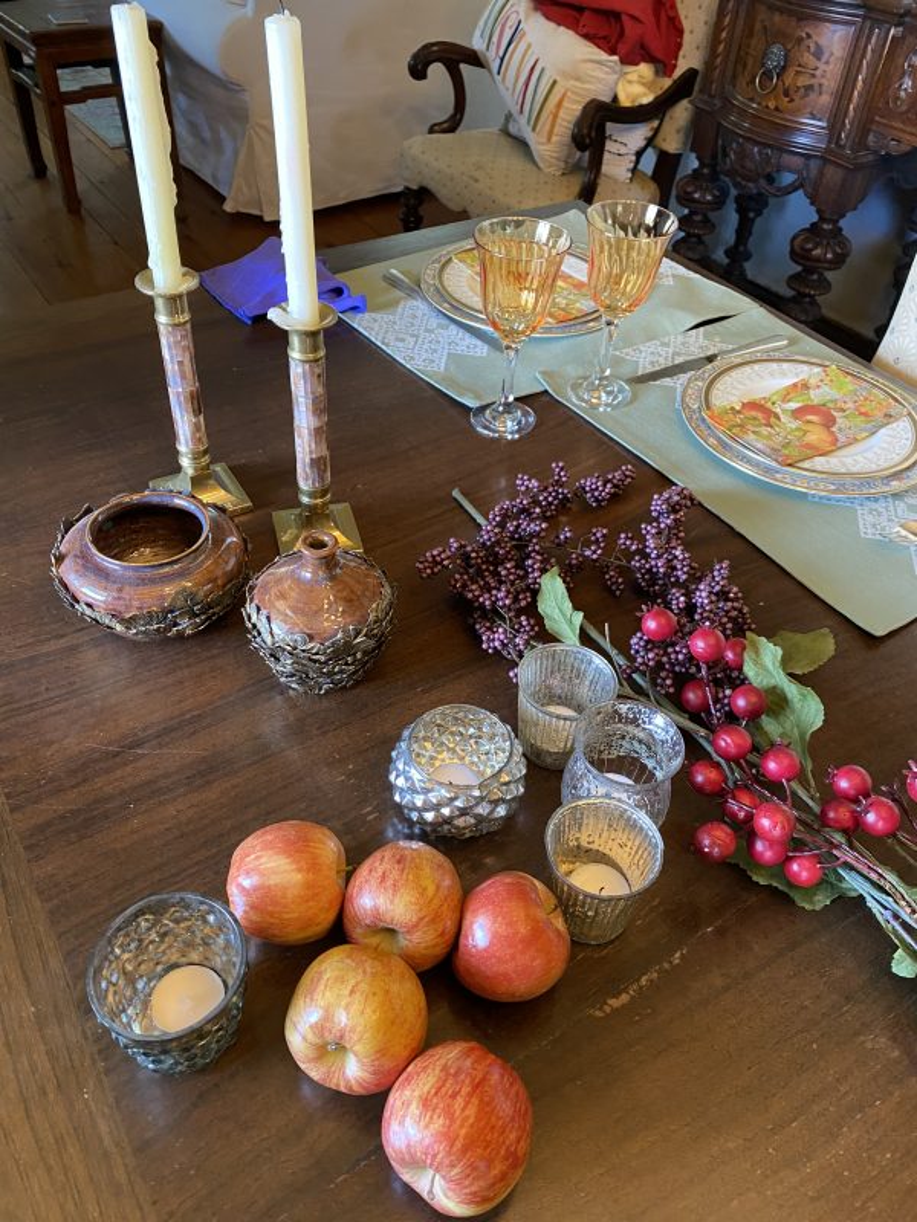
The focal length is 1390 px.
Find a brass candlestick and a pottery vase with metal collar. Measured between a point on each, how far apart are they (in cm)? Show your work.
Brass candlestick: pixel (311, 437), depth ≈ 102.6 cm
Pottery vase with metal collar: pixel (150, 564), depth ≈ 98.8 cm
Gap in the image plane ≈ 14.5 cm
Depth gap = 102.6 − 98.8 = 3.8 cm
Distance = √(gap in the image plane² + depth gap²) = √(14.5² + 3.8²) = 15.0 cm
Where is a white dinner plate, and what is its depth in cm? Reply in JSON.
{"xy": [466, 297], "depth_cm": 145.1}
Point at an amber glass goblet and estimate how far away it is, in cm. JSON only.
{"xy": [515, 303], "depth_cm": 121.8}
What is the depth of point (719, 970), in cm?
85.5
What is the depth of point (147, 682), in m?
1.00
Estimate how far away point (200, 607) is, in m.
1.00
